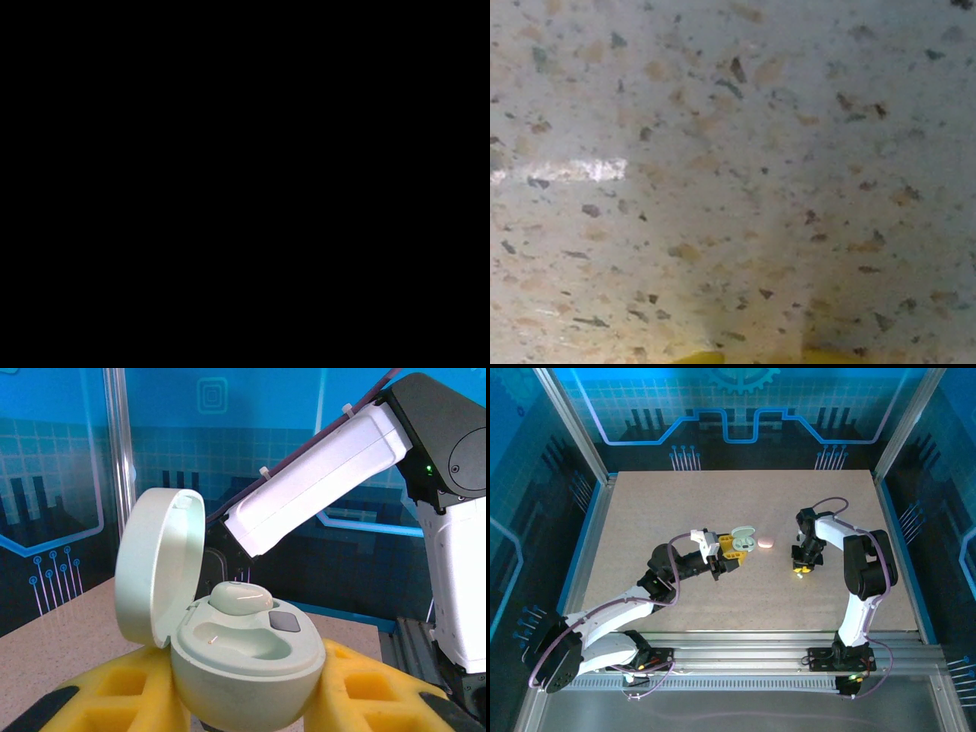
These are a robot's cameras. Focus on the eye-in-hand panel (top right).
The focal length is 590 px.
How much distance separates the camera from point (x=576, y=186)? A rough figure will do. 8 centimetres
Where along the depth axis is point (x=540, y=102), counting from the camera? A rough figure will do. 7 centimetres
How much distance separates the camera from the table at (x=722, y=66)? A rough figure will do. 7 centimetres
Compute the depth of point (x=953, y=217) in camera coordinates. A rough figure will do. 7 centimetres
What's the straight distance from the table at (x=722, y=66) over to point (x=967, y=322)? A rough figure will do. 5 centimetres
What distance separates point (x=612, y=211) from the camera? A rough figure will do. 8 centimetres
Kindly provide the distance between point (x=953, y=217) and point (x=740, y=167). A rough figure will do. 3 centimetres
